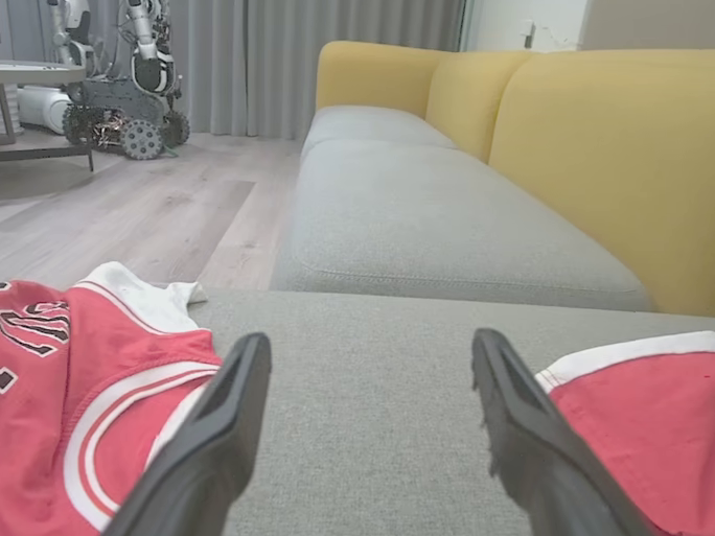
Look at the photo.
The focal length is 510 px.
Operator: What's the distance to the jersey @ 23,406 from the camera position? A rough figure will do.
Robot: 0.27 m
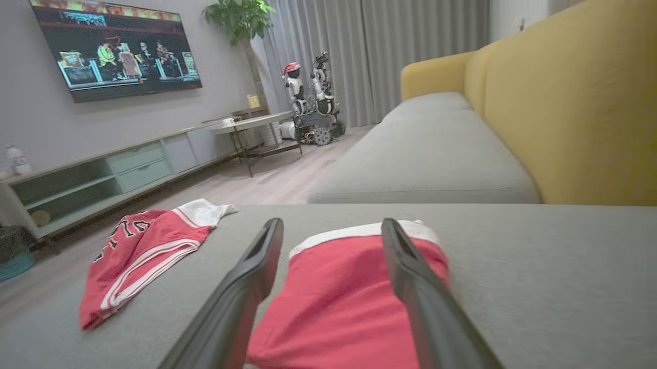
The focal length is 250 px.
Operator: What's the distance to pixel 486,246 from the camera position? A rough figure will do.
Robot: 0.29 m
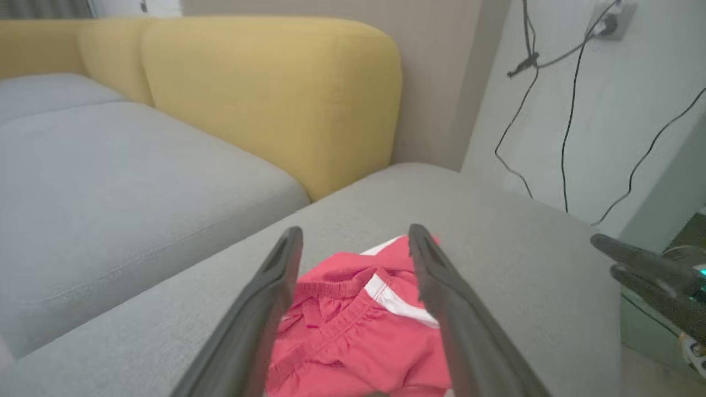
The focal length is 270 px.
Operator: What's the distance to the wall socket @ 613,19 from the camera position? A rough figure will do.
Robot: 0.67 m
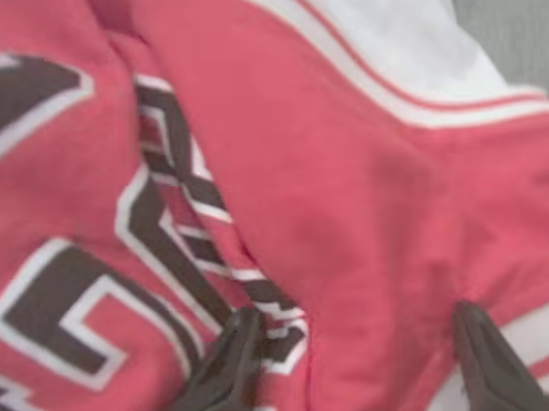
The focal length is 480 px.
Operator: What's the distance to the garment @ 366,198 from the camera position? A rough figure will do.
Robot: 0.10 m
